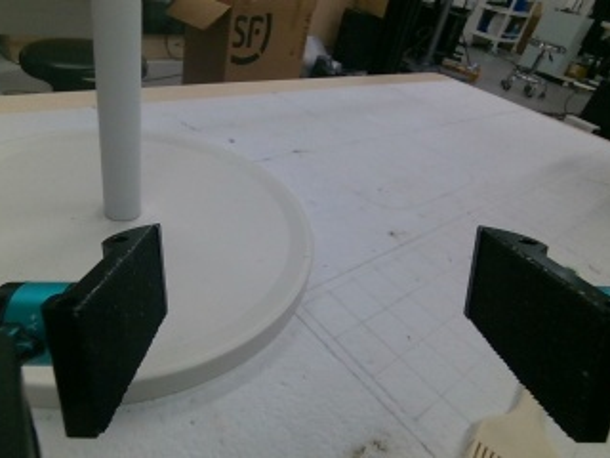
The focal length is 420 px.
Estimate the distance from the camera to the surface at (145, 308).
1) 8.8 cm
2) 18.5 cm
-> 1
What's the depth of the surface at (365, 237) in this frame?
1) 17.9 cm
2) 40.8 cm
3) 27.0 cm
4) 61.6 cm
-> 3
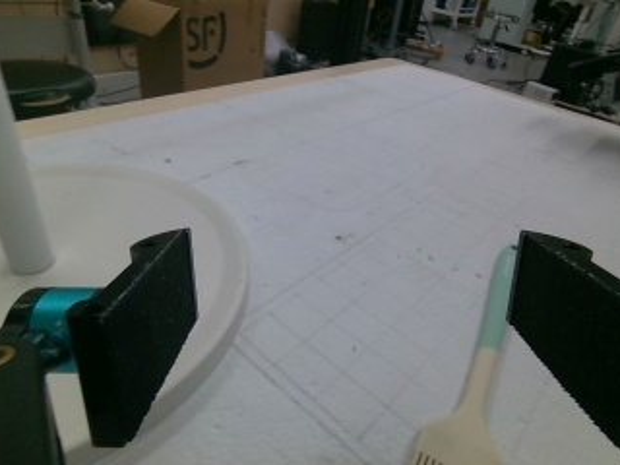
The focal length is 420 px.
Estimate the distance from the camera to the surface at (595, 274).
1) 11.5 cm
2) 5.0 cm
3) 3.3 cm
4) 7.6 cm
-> 4
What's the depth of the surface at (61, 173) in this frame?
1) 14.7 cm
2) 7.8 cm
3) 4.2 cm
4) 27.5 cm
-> 4
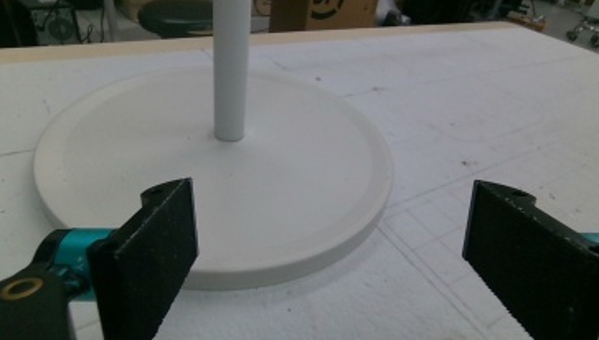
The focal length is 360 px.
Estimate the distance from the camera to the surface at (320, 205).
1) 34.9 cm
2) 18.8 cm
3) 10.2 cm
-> 2
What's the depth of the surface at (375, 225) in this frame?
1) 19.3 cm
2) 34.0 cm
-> 1
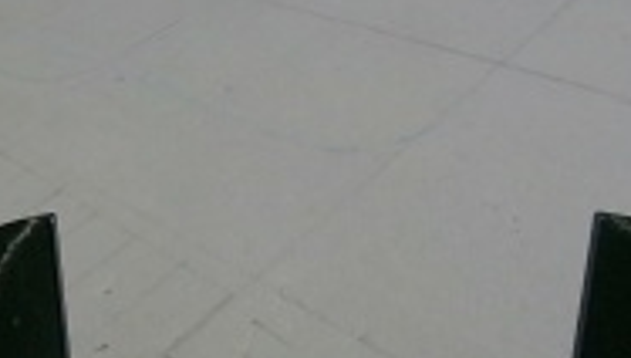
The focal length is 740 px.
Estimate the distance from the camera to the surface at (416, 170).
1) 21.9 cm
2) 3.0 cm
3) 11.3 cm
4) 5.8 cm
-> 1
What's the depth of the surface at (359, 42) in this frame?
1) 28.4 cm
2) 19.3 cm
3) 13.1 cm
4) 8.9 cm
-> 1
